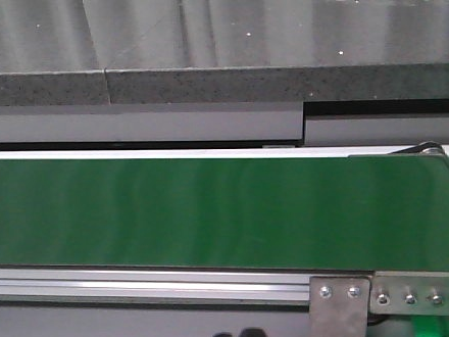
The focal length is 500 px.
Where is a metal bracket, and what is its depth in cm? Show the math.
Location: (338, 298)
Endpoints: (310, 321), (366, 321)
Size in pixels = 366 − 310 = 56 px
True size ≈ 3.2 cm
Depth = focal length × true size / size in pixels = 500 × 3.2 / 56 = 28.6 cm
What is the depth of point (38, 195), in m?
0.382
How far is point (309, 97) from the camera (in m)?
0.559
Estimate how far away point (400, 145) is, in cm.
59.9
